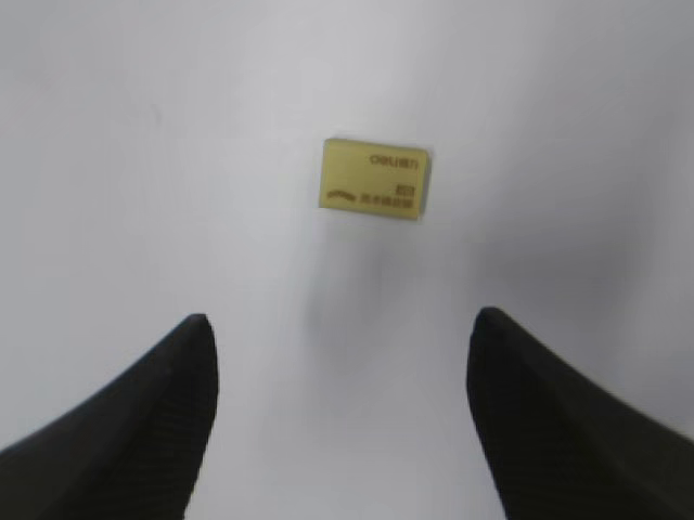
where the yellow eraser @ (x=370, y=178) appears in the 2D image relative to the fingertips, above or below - Above.
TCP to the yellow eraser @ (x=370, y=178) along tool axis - 0.05 metres.
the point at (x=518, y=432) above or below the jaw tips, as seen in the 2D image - Below.
